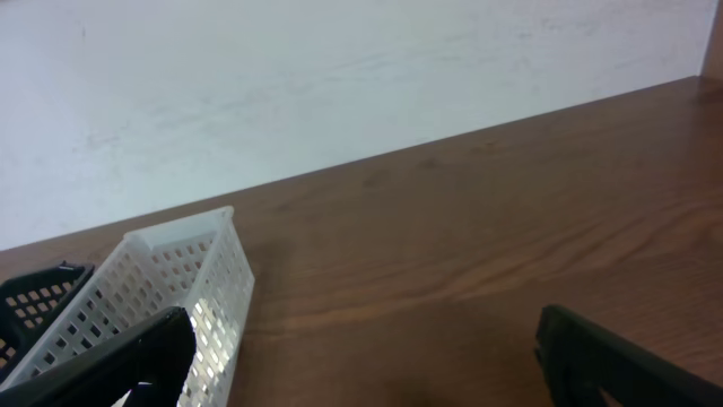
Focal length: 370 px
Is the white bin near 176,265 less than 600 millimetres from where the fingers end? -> yep
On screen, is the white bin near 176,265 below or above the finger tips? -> above
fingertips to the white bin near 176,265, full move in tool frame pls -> left: 197 millimetres / down: 154 millimetres / forward: 257 millimetres
